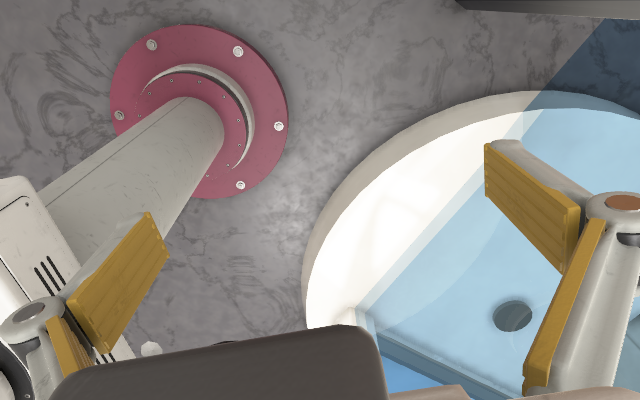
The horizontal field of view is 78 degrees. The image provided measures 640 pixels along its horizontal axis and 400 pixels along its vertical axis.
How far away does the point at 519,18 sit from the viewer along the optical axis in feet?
3.32

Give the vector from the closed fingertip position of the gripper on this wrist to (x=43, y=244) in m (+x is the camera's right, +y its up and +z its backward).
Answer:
(-0.226, -0.036, -0.151)

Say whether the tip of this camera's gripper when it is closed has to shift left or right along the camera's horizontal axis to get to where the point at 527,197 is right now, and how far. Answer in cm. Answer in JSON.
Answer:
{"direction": "right", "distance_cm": 7.1}

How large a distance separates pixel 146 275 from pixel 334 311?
1.15 metres

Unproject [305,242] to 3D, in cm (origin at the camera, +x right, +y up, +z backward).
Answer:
(-4.8, -14.2, -131.2)

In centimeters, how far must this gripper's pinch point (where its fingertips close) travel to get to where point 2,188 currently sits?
27.3

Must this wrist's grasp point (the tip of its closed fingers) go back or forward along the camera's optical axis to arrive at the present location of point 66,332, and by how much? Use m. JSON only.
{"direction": "back", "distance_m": 0.061}

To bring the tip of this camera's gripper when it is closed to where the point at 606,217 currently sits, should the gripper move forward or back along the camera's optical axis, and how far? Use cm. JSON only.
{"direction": "back", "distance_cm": 7.1}

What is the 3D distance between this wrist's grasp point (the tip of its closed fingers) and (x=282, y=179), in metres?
1.04

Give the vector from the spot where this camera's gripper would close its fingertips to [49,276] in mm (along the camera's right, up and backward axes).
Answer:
(-221, -62, -150)

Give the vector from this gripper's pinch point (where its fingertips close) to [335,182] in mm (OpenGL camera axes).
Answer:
(49, 55, -1041)

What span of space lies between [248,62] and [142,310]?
38.75 inches

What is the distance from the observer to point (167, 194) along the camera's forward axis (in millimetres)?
615

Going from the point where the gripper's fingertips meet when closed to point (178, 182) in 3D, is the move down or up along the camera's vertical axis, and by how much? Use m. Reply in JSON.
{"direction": "up", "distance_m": 0.030}

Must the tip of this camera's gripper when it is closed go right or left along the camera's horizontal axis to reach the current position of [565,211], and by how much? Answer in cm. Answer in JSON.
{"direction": "right", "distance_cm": 7.1}

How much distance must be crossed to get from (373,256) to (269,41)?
66.3 centimetres

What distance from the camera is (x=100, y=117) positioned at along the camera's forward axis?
111.3 cm

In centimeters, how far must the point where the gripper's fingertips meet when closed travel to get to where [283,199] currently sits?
107.1

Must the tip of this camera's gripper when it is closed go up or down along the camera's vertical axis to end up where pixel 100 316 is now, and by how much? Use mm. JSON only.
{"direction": "down", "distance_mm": 38}

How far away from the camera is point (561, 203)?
0.369 feet
